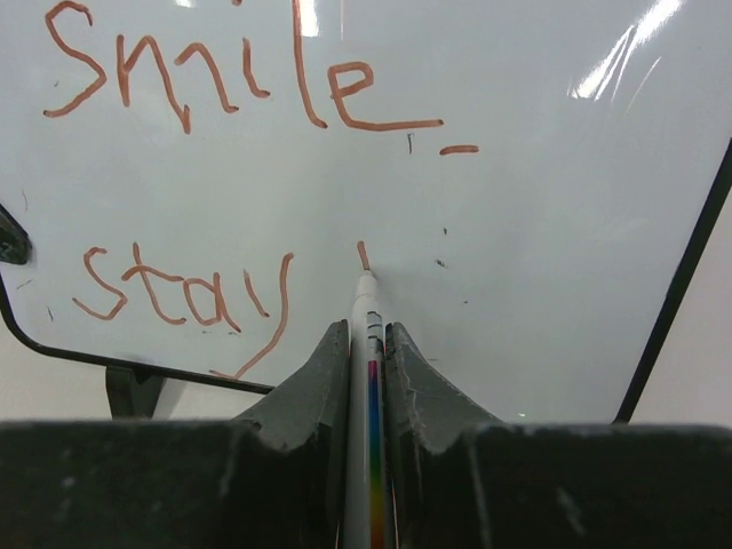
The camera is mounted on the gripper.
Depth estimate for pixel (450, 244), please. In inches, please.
7.2 in
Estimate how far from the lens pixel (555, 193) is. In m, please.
0.169 m
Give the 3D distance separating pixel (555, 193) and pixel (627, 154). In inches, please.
1.0 in
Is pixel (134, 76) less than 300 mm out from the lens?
yes
